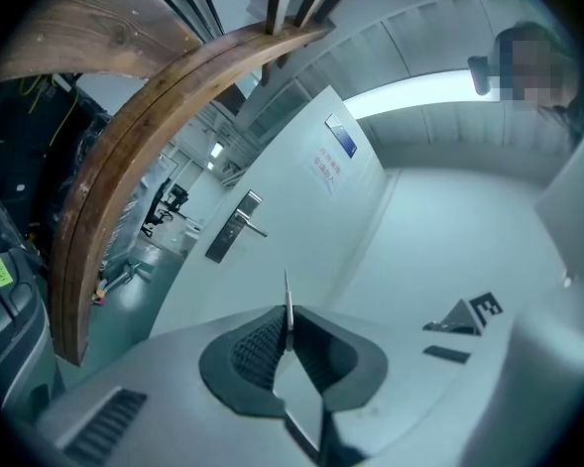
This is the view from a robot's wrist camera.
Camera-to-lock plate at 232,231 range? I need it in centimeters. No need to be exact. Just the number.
60
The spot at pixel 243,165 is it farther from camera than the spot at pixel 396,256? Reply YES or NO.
YES
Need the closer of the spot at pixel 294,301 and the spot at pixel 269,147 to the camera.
spot at pixel 269,147
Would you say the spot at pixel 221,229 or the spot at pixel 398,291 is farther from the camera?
spot at pixel 398,291
